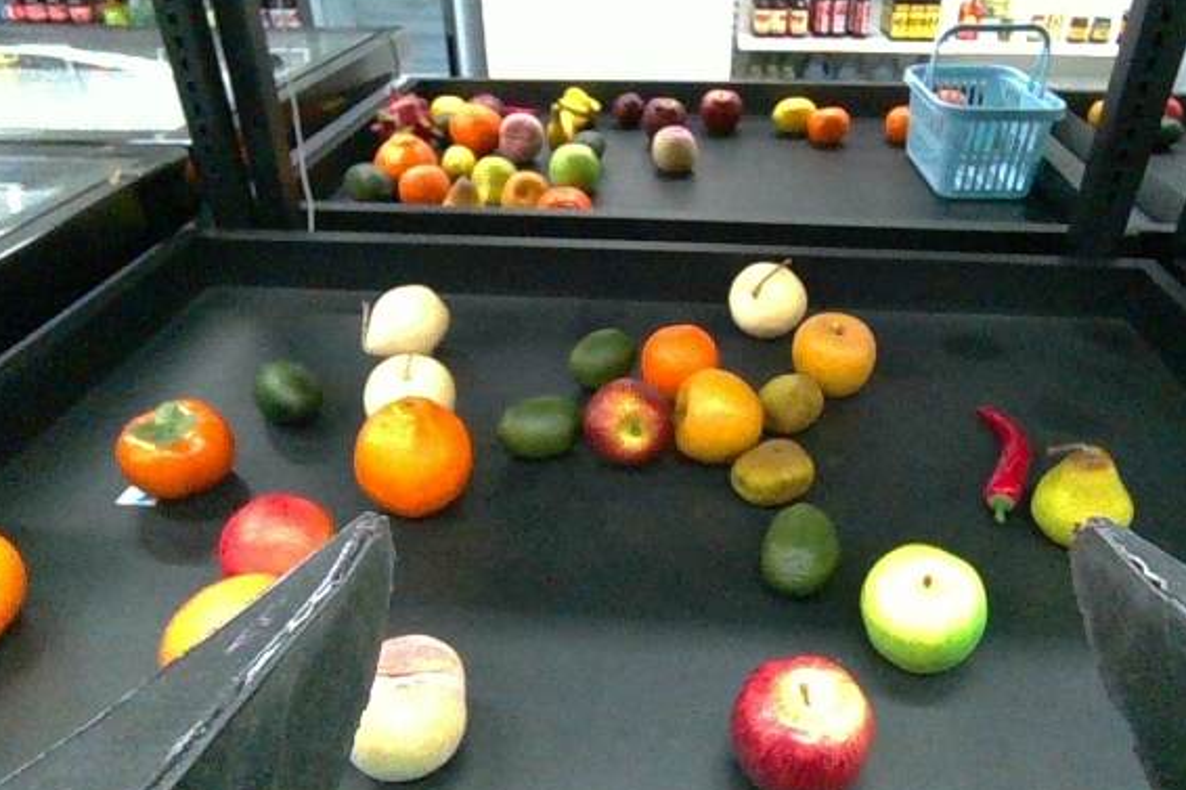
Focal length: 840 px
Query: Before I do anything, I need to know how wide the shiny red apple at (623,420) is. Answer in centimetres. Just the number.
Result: 7.6
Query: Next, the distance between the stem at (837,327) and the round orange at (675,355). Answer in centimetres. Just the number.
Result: 17.3
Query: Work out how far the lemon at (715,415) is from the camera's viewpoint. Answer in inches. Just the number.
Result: 28.9
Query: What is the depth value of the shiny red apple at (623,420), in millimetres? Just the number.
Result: 731
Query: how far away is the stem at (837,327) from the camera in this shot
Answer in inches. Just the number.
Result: 33.8
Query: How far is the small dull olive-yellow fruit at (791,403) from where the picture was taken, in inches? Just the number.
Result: 31.2
